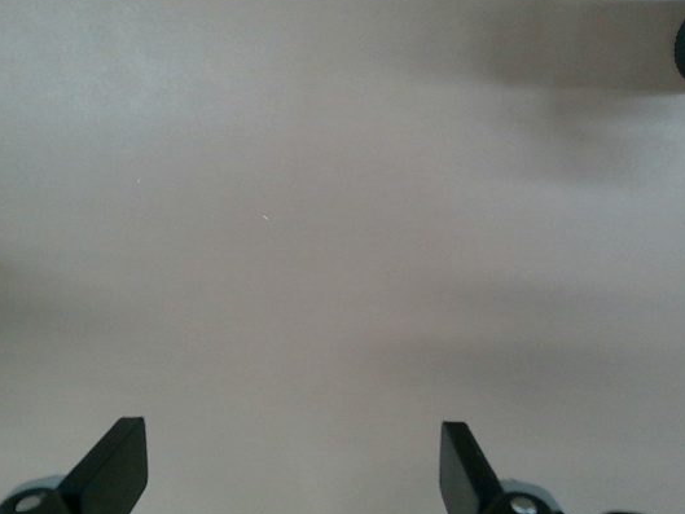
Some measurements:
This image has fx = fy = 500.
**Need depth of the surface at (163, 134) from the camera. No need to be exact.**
0.55 m.

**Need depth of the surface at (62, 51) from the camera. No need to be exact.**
0.53 m.

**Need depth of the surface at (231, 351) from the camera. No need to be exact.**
0.60 m.

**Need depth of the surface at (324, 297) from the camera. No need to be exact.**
0.59 m.

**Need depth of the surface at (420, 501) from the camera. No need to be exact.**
0.65 m.

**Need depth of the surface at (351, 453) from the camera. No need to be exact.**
0.63 m.

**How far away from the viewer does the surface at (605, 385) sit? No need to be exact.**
0.62 m.

